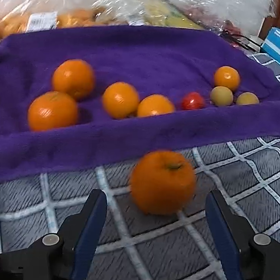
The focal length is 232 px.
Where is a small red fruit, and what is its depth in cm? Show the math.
Location: (193, 100)
Edge pixels: (181, 102), (204, 99)
Apparent span = √((204 - 181)² + (102 - 99)²) = 23 px
Actual span ≈ 2.2 cm
Depth = focal length × actual span / apparent span = 232 × 2.2 / 23 = 22.2 cm
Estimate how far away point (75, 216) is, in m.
0.087
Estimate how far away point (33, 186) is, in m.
0.144
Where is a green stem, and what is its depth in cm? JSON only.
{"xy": [174, 166], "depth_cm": 14.1}
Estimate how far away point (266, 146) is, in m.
0.227
